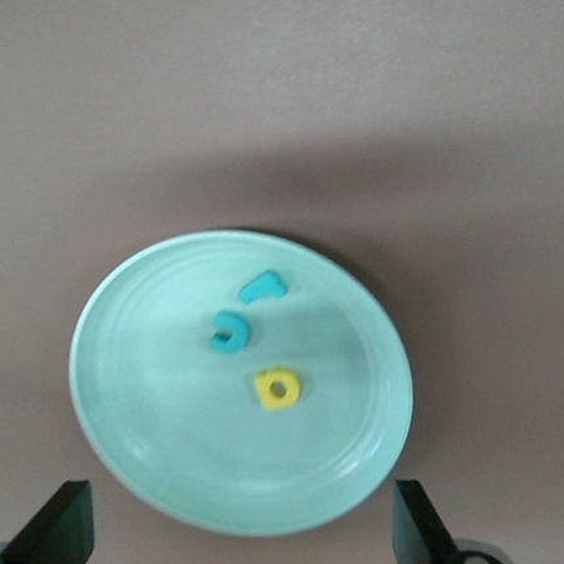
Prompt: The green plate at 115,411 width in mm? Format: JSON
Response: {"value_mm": 194}

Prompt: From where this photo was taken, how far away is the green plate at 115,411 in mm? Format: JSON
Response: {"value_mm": 312}

